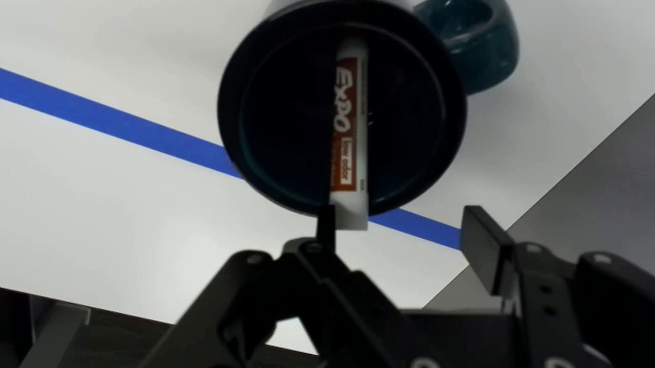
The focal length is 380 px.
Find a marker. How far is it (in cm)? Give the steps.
Pixel: (352, 123)
Endpoints: (348, 39), (348, 230)
Size in pixels = 230 − 39 = 191 px
Physical size ≈ 9.4 cm
Distance = focal length × physical size / size in pixels = 380 × 9.4 / 191 = 18.7 cm
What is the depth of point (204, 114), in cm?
25.0
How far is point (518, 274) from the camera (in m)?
0.102
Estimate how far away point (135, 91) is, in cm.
24.0
